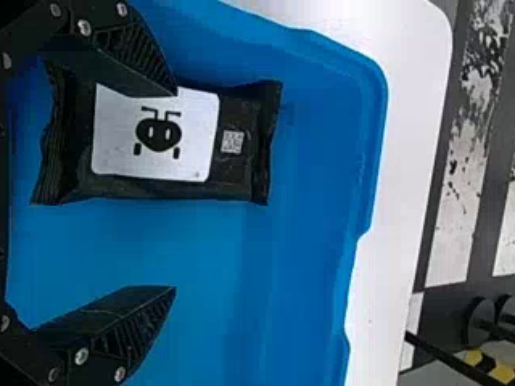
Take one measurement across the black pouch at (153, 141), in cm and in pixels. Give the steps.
True size ≈ 12.7 cm
Edges: (44, 133), (268, 151)
Size in the image = √((268 − 44)² + (151 − 133)²) = 225 px
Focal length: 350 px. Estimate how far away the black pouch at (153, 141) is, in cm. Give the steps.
Depth = focal length × true size ÷ size in the image = 350 × 12.7 ÷ 225 = 19.8 cm
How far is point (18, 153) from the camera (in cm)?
18.5
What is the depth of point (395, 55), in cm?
35.3
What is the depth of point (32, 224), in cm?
19.3
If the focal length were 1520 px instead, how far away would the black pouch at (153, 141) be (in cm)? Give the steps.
Depth = focal length × true size ÷ size in the image = 1520 × 12.7 ÷ 225 = 85.8 cm
